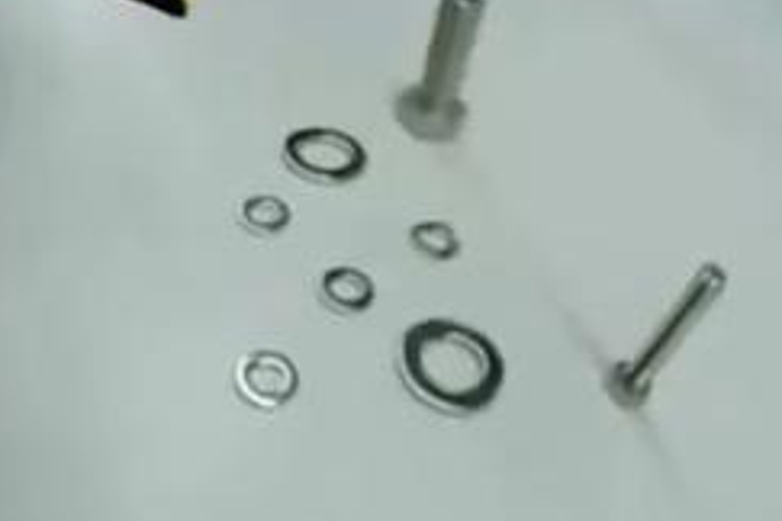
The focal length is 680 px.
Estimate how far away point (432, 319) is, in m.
0.229
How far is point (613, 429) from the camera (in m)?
0.207
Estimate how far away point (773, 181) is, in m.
0.337
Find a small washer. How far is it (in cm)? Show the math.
Pixel: (326, 155)
Edge pixels: (284, 154), (365, 154)
Size in pixels = 365 - 284 = 81 px
True size ≈ 3.4 cm
Depth = focal length × true size / size in pixels = 680 × 3.4 / 81 = 28.5 cm
